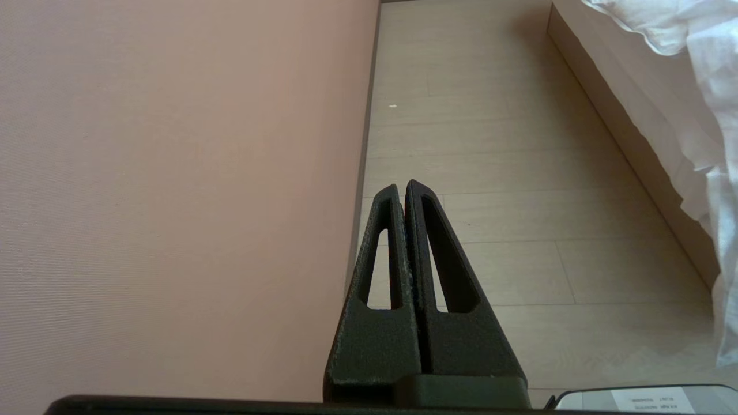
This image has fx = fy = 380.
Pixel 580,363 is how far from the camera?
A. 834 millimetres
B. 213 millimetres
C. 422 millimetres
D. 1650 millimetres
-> A
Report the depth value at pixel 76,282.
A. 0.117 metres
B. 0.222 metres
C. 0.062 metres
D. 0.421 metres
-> B
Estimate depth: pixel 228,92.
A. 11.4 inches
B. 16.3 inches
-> B
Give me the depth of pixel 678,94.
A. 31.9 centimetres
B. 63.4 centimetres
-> B
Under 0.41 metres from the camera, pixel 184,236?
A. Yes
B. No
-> A
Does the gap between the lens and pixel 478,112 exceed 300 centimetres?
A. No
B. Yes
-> A
